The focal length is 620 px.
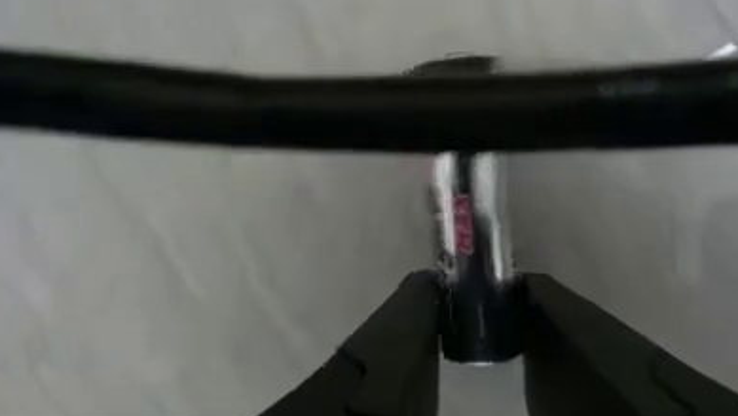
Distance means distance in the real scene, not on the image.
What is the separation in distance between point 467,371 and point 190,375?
5.2cm

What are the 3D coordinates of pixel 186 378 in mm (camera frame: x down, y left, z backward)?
(32, 34, -120)

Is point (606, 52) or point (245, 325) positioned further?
point (245, 325)

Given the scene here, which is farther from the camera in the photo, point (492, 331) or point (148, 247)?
point (148, 247)

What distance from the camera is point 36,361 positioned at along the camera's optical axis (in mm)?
127

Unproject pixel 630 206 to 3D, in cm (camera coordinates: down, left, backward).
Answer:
(0.0, -4.3, -9.7)

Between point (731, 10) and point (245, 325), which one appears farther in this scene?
point (245, 325)

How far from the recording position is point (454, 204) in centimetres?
9.3

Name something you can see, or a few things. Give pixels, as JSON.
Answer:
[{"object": "black cable", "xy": [188, 99]}]

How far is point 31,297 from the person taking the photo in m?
0.13

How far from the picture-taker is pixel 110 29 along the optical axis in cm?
11.5

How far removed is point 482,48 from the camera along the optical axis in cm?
10.0

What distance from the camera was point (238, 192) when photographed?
113mm

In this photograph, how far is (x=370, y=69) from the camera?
0.10 meters

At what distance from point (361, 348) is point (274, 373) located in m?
0.04

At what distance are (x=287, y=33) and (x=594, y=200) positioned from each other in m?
0.06

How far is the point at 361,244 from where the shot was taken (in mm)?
108

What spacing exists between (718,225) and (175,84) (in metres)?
0.10
